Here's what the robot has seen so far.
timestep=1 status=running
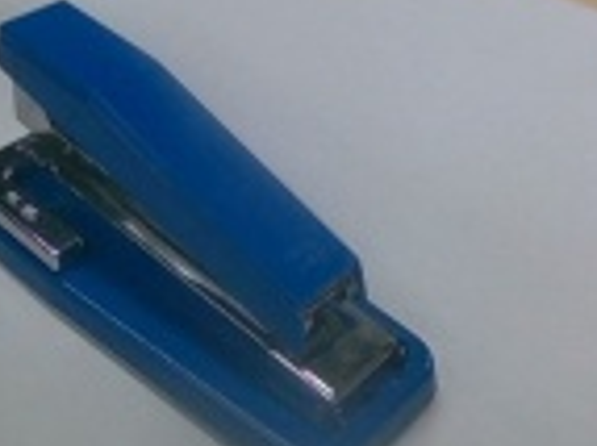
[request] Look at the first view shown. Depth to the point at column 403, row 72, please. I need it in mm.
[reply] 332 mm
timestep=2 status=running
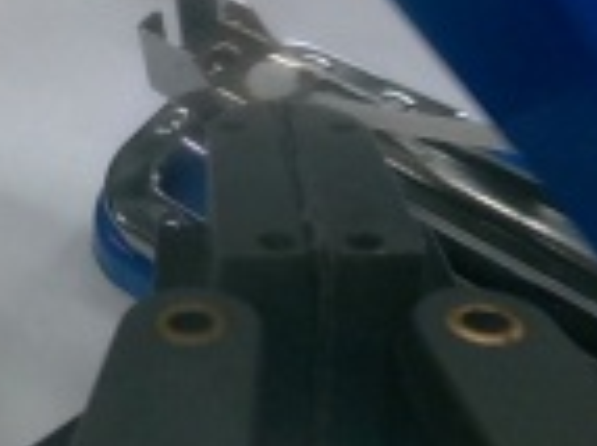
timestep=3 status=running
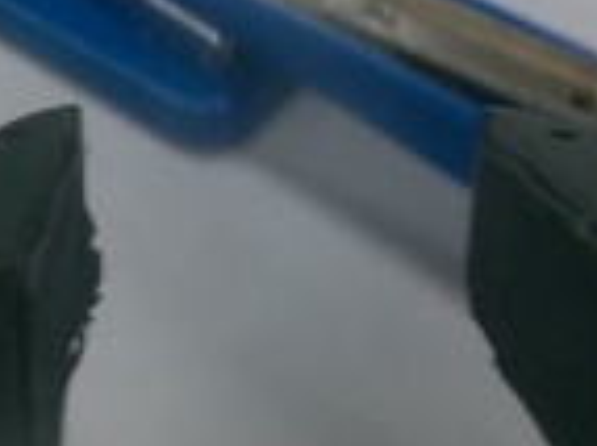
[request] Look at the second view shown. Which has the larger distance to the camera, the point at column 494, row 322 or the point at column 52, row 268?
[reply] the point at column 52, row 268
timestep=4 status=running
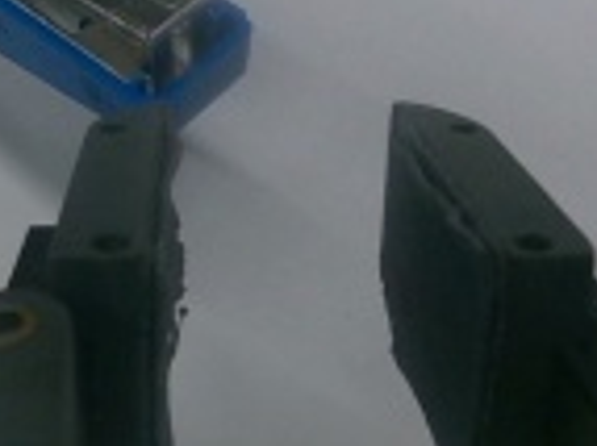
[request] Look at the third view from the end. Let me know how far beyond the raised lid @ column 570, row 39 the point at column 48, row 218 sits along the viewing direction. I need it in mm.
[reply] 86 mm
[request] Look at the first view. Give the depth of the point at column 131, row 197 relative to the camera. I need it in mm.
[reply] 227 mm
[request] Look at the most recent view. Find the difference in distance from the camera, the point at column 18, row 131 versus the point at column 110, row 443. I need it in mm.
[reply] 87 mm
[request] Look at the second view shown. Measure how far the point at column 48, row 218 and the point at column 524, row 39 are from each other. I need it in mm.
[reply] 110 mm
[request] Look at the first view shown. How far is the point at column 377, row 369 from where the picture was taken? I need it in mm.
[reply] 210 mm
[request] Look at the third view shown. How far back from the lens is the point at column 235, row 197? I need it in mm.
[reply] 166 mm
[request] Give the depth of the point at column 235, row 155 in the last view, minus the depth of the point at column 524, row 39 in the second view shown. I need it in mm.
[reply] 78 mm
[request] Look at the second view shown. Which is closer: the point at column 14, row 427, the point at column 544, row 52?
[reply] the point at column 544, row 52
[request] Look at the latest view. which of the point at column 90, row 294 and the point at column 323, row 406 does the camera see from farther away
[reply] the point at column 323, row 406
